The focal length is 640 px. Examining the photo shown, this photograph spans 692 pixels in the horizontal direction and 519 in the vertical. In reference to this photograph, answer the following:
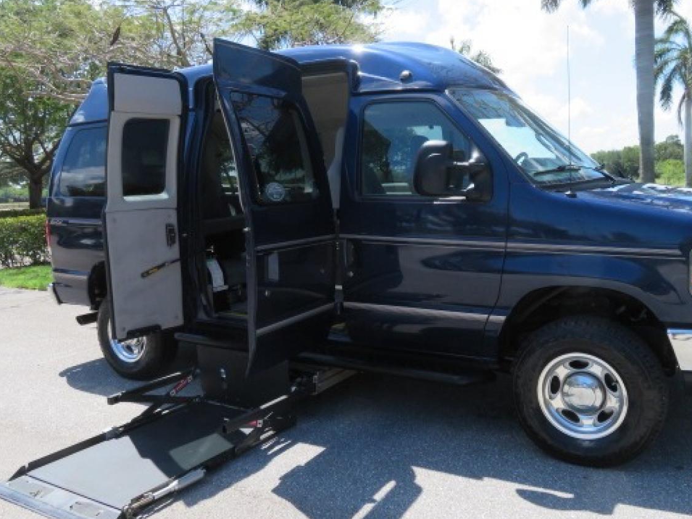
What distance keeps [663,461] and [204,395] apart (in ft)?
10.7

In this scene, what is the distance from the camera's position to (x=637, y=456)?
382 cm

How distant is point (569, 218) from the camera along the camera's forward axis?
378cm

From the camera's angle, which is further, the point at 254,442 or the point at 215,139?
the point at 215,139

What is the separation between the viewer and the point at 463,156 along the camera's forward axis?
4.19 metres

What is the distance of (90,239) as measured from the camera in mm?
5982

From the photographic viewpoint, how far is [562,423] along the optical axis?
154 inches

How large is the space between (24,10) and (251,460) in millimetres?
14088

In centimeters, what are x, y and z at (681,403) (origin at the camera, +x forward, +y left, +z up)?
(465, -249, -107)

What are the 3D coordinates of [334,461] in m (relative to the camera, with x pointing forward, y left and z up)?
(4.09, 0.07, -1.28)

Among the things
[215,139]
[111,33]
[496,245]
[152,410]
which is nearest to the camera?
[496,245]

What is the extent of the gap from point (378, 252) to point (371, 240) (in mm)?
96

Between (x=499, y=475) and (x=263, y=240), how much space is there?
205 centimetres

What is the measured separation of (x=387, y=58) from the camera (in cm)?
455

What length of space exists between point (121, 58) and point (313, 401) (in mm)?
11162

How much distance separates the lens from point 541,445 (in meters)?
3.96

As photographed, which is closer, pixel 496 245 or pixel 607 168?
pixel 496 245

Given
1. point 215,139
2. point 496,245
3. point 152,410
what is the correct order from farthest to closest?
point 215,139 → point 152,410 → point 496,245

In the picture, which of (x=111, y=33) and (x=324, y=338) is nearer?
(x=324, y=338)

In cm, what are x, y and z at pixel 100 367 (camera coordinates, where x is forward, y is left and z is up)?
(646, 242, -107)

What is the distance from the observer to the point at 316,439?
4.43 meters

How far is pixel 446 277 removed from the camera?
423cm

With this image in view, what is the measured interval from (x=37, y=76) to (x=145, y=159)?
35.3 ft
